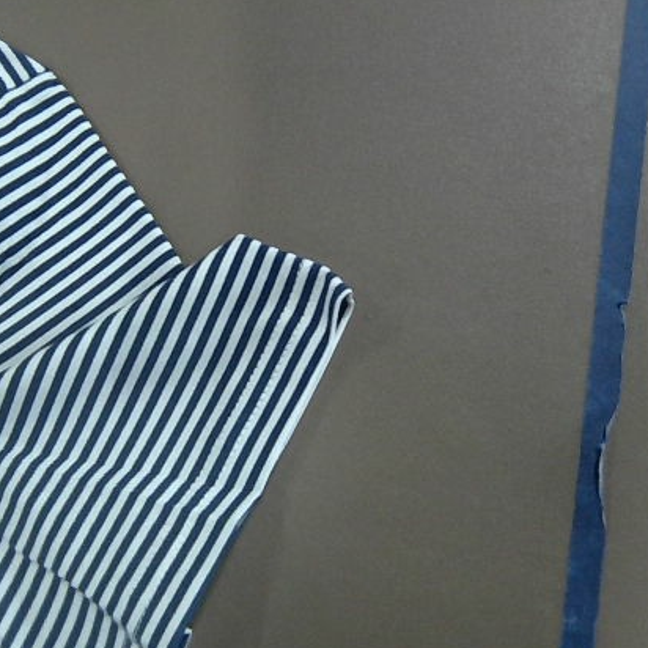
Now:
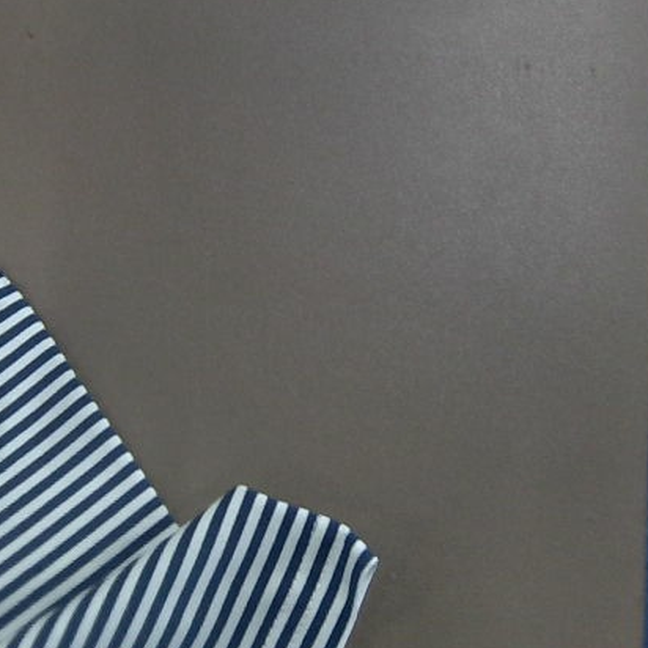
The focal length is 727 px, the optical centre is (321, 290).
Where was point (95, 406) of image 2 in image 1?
[122, 176]
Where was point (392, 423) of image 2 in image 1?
[375, 190]
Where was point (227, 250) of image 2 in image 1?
[238, 47]
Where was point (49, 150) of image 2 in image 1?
out of view
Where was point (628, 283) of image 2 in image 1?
[595, 68]
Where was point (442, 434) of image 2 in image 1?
[419, 199]
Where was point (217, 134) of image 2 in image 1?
out of view
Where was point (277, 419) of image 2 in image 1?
[276, 187]
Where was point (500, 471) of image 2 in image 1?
[469, 229]
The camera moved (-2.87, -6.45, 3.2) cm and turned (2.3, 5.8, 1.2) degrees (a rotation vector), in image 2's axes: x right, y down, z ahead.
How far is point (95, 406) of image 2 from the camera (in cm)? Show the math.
In image 1: (122, 176)
Lens distortion: small
Corrected for the turn = (122, 176) rotated by (-2.3, -5.8, -1.2) degrees = (40, 207)
Disparity in y = 207 − 406 = -199 px
Pixels from centre = 207 − 290 = -83 px
Depth = (focal length × move down − pixels from centre × move ahead) ÷ disparity = (727 × (-6.45) − (-83) × 3.2) ÷ (-199) = (-4689.15 − (-265.6)) ÷ (-199) = -4423.55 ÷ (-199) = 22.2 cm
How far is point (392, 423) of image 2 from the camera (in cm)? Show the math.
In image 1: (375, 190)
Lens distortion: small
Corrected for the turn = (375, 190) rotated by (-2.3, -5.8, -1.2) degrees = (299, 219)
Disparity in y = 219 − 423 = -204 px
Pixels from centre = 219 − 290 = -71 px
Depth = (focal length × move down − pixels from centre × move ahead) ÷ disparity = (727 × (-6.45) − (-71) × 3.2) ÷ (-204) = (-4689.15 − (-227.2)) ÷ (-204) = -4461.95 ÷ (-204) = 21.9 cm
